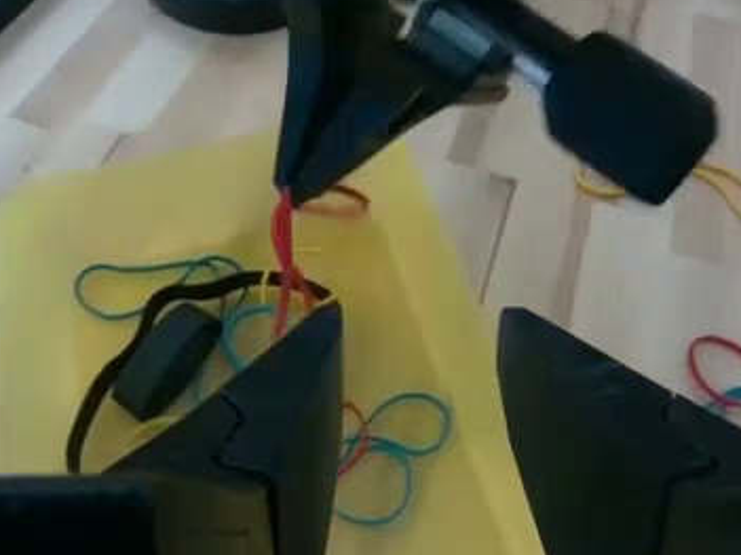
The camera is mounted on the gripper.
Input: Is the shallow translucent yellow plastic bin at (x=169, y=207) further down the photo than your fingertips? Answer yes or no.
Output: No.
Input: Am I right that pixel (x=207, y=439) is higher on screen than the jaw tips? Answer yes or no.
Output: No.
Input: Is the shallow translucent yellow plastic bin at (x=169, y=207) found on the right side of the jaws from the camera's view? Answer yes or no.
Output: No.
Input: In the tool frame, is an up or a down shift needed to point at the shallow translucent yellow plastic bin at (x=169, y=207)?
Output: The gripper should go down.
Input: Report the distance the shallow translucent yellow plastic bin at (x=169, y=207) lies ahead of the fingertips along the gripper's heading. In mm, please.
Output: Looks like 229 mm.
